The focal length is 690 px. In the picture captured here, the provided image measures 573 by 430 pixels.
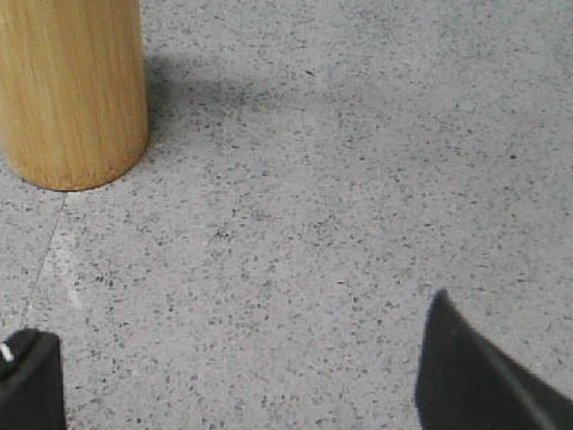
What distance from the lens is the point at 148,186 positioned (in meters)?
0.363

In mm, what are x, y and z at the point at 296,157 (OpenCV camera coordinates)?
(5, -32, 385)

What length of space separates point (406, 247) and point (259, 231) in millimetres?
73

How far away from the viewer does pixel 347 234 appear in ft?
1.166

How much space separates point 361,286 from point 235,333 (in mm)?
65

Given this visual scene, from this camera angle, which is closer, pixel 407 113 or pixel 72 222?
pixel 72 222

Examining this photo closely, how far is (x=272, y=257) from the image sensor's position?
1.125 ft

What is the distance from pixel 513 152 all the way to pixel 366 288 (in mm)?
129

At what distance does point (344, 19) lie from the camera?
1.530 ft

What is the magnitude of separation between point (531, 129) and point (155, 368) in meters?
0.254

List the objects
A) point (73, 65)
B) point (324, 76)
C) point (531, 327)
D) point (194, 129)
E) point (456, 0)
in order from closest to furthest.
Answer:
point (73, 65)
point (531, 327)
point (194, 129)
point (324, 76)
point (456, 0)

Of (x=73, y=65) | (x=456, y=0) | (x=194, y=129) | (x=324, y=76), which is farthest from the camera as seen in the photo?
(x=456, y=0)

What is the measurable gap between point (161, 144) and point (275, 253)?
3.73 inches

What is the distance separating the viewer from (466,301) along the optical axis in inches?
13.28

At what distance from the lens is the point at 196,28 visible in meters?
0.449

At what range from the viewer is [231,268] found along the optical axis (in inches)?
13.26

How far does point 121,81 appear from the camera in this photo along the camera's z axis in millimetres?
321

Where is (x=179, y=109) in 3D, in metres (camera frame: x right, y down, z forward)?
(-0.063, -0.062, 0.401)

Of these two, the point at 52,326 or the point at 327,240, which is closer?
the point at 52,326

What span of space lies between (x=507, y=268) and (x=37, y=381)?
0.289m

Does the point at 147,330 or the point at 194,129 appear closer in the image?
the point at 147,330

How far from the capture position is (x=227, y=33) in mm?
448

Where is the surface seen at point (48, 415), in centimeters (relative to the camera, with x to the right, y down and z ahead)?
(-3.7, 3.1, 10.6)
